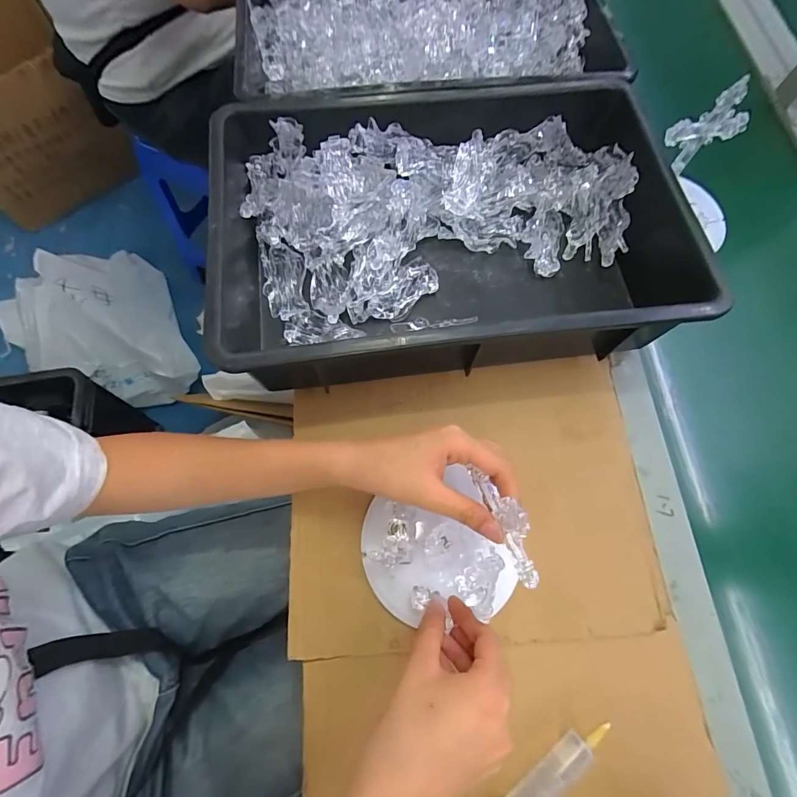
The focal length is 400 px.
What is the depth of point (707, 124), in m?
0.391
